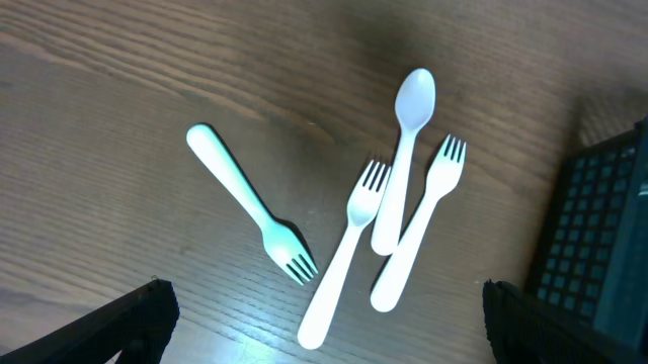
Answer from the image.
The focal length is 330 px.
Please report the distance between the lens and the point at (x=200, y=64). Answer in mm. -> 284
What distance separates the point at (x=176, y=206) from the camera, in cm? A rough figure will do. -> 27
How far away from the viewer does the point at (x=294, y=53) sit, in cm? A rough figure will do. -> 29
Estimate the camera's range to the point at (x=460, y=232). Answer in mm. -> 279
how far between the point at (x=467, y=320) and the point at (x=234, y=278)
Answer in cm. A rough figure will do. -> 20
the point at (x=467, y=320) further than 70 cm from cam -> no
